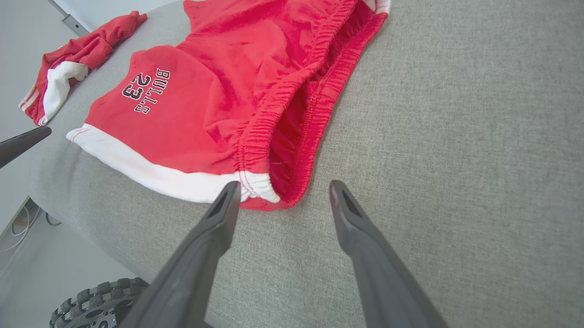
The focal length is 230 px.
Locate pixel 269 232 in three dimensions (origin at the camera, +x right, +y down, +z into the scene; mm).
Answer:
(-14, 45, 146)

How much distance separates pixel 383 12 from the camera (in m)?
0.169

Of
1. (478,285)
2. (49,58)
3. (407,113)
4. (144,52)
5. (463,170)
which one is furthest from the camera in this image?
(49,58)

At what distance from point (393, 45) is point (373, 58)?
0.062ft

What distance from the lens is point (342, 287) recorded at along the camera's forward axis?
0.118m

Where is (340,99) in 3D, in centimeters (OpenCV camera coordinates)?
(3.6, -4.7, 16.2)

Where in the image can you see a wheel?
(91, 305)

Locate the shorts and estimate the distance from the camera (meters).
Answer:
(219, 99), 0.187 meters

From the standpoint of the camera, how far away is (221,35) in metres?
0.243

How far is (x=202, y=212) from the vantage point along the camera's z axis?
174mm

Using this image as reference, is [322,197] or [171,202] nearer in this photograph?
[322,197]

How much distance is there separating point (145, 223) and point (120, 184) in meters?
0.062

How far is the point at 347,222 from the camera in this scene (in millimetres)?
81

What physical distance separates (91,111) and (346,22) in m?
0.303

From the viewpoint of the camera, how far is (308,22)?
174 millimetres

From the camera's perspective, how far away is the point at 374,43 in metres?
0.175

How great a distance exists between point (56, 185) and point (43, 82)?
0.268 m

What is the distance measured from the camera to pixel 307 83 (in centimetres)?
15.5

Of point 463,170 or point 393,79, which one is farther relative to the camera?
point 393,79
